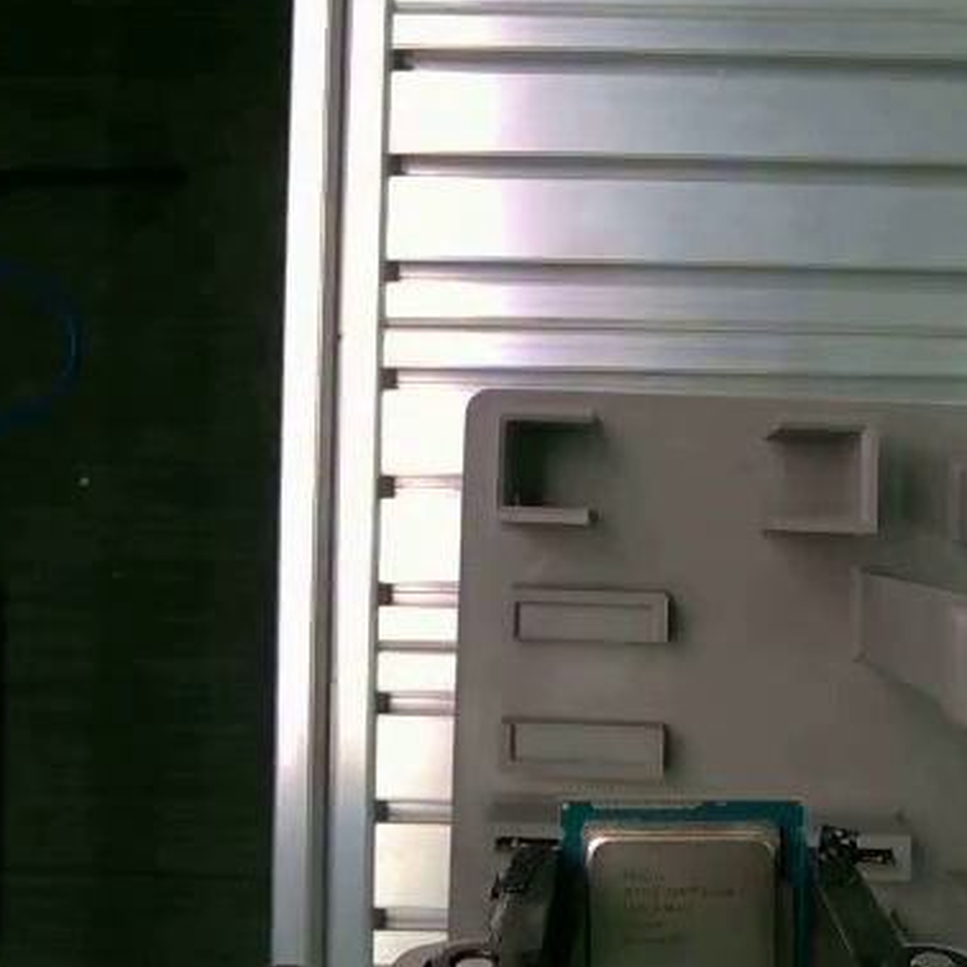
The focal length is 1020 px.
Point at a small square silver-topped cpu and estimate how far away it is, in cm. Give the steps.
Position in the image: (684, 894)
Edges: (589, 928), (778, 928)
Size in the image = 778 - 589 = 189 px
Actual size ≈ 2.9 cm
Depth = focal length * actual size / size in the image = 1020 * 2.9 / 189 = 15.7 cm
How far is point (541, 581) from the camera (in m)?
0.368
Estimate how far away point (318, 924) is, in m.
0.375
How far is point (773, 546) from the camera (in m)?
0.367
